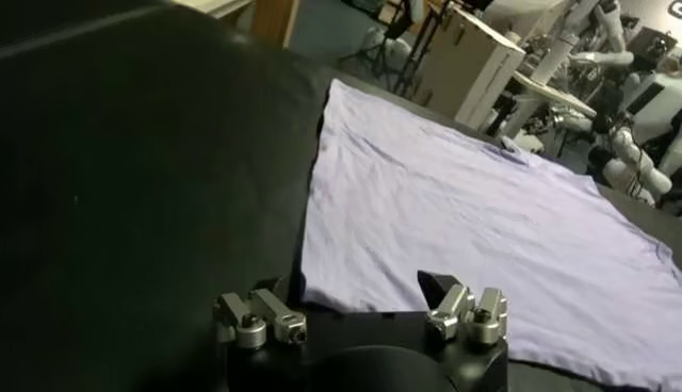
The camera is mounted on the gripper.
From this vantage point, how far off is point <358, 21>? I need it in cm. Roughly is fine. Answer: 514
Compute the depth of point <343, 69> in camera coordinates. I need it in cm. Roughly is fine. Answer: 329
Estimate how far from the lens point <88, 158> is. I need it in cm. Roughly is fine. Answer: 28
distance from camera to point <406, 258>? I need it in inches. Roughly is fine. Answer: 12
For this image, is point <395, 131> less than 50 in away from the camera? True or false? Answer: True
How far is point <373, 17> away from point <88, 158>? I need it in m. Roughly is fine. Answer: 6.14
